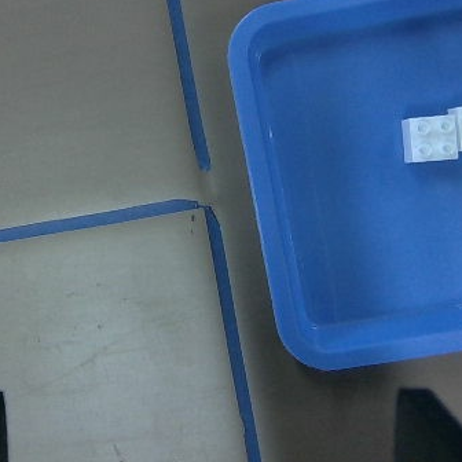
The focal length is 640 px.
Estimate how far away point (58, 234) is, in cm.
50.3
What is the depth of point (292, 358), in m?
0.489
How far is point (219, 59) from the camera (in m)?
0.491
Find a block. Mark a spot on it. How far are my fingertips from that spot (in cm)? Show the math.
Where the fingertips would meet: at (204, 397), depth: about 16.0 cm
Block: at (431, 135), depth: about 45.8 cm
Forward = object depth - fingertip depth = 45.8 - 16.0 = 29.8 cm
Right of the fingertips: about 18.5 cm
Down from the fingertips: about -8.0 cm
Distance = sqrt(forward^2 + right^2 + down^2) = sqrt(29.8^2 + 18.5^2 + (-8.0)^2) = 36.0 cm
